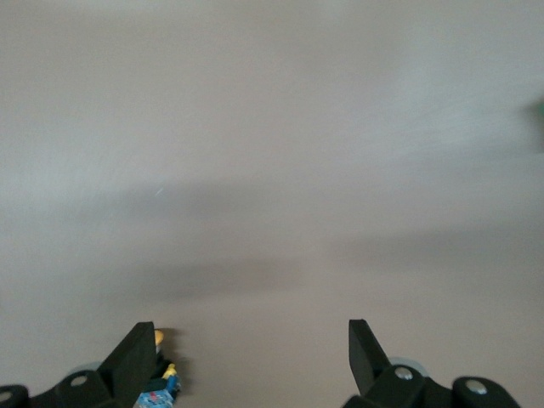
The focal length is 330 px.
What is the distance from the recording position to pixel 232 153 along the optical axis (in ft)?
1.069

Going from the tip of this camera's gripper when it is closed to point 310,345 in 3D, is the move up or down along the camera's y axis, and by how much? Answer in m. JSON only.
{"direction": "down", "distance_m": 0.088}

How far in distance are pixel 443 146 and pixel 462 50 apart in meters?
0.088

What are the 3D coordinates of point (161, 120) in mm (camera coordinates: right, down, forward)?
(-111, -84, 323)

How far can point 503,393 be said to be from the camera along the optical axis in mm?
93

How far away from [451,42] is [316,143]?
0.500ft

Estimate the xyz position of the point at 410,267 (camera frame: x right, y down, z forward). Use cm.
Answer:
(13.6, 6.2, 32.9)

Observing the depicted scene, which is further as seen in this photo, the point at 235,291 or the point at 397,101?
the point at 235,291

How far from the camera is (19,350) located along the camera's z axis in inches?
14.37

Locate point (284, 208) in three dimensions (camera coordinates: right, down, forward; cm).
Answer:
(1.0, 0.3, 33.0)

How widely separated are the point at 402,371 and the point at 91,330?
35.9cm

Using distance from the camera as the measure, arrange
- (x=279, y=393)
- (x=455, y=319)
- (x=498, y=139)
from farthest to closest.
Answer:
(x=279, y=393) > (x=455, y=319) > (x=498, y=139)

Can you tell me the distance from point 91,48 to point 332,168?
26.3 cm

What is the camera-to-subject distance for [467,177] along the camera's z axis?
31.4 centimetres

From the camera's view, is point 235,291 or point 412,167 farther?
point 235,291

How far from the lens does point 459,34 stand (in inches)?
11.73

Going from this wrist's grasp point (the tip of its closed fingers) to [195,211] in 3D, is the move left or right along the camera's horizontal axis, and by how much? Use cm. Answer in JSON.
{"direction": "left", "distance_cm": 6.9}

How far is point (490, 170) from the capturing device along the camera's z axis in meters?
0.312

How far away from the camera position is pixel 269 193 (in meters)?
0.329

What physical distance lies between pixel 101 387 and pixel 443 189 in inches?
12.39

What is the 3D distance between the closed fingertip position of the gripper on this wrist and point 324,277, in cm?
18.4

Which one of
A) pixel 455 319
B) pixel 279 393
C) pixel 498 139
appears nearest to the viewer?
pixel 498 139

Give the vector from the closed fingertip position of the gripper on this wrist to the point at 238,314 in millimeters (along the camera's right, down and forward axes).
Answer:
(-27, 55, 183)

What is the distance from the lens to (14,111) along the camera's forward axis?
329mm

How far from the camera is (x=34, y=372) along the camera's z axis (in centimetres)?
36.8

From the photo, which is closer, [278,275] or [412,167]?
[412,167]

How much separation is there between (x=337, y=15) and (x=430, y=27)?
0.086m
